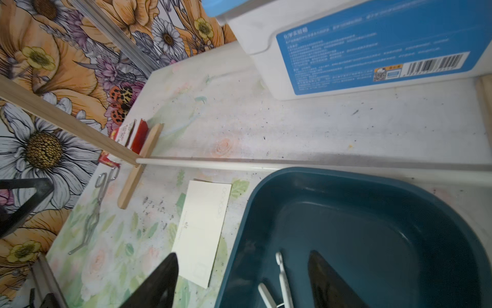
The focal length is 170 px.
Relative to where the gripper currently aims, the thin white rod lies 17.1 centimetres to the right and 0.3 centimetres up.
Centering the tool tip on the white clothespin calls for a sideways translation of 2.6 centimetres to the right.
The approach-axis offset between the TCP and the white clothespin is 4.9 centimetres.
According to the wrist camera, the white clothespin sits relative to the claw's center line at 12.5 centimetres down.
